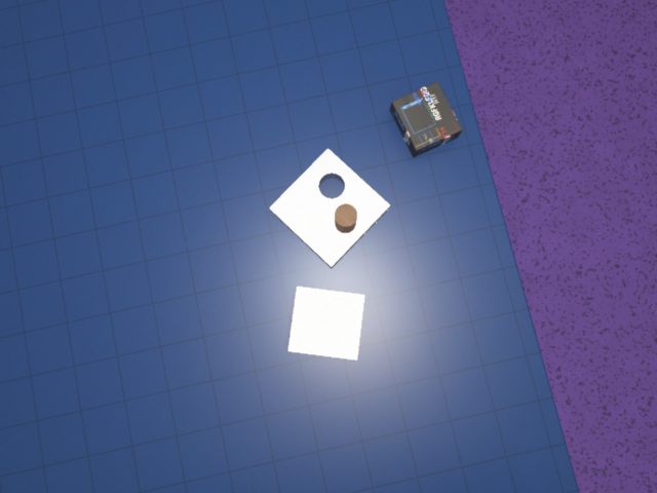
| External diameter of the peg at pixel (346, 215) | 1.0 inches |
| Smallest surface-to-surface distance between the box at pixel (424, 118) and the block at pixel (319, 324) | 6.9 inches |
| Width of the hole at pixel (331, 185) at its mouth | 1.2 inches |
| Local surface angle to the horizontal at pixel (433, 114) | 0° |
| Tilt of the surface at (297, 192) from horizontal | 0° |
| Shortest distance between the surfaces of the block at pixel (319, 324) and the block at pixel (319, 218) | 1.1 inches |
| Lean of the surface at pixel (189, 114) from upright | 90° |
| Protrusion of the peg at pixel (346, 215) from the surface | 1.8 inches |
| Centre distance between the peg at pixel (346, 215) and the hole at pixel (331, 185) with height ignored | 1.8 inches |
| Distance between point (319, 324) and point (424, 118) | 10.4 inches |
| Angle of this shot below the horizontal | 82° |
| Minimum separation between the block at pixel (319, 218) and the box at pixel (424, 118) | 2.6 inches |
